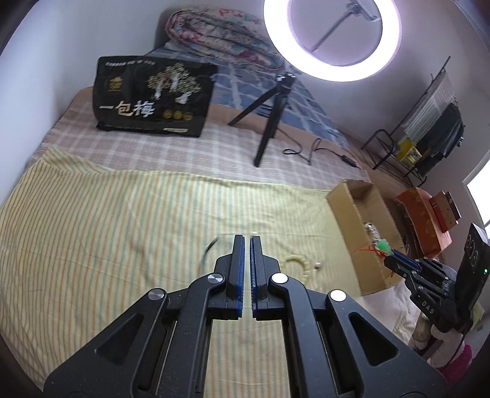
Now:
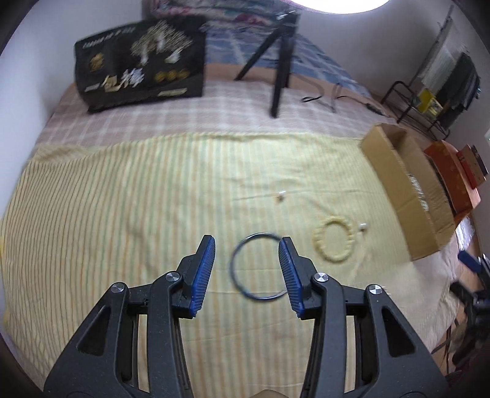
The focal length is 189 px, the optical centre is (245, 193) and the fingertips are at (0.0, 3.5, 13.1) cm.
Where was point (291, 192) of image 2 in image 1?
[261, 233]
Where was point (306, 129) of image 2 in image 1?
[282, 180]
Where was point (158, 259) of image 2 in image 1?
[155, 273]
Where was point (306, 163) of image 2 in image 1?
[277, 210]
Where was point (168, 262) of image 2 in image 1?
[163, 276]
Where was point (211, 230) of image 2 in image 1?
[198, 256]
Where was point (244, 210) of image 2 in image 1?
[224, 244]
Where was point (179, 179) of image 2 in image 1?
[176, 212]
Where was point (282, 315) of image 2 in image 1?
[247, 325]
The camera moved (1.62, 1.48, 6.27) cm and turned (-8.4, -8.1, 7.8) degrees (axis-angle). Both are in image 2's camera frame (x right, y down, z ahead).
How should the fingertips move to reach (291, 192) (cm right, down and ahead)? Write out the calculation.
In image 1: (261, 233)
Lens distortion: small
Without the rotation = (261, 233) rotated by (8.4, 8.1, -7.8) degrees = (291, 201)
Shift in y = 201 - 192 = 9 px, too small to triangulate
Depth: about 23.0 cm
Right of the camera = (x - centre x) * depth / focal length = (291 - 245) * 23.0 / 189 = 5.6 cm
Down from the camera = (y - centre y) * depth / focal length = (192 - 193) * 23.0 / 189 = -0.1 cm
From the fingertips = (right, down, depth) - fingertips = (5.6, -0.1, 23.0) - (0.0, 3.5, 13.1) = (5.6, -3.6, 9.9) cm
Between the fingers? no
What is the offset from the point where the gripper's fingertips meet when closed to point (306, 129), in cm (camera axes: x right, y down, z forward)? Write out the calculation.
In image 1: (282, 180)
Lens distortion: too large to triangulate
Depth: about 30.1 cm
Right of the camera: about 10.4 cm
Down from the camera: about -11.1 cm
From the fingertips = (right, down, depth) - fingertips = (10.4, -11.1, 30.1) - (0.0, 3.5, 13.1) = (10.4, -14.6, 17.0) cm
Between the fingers? no
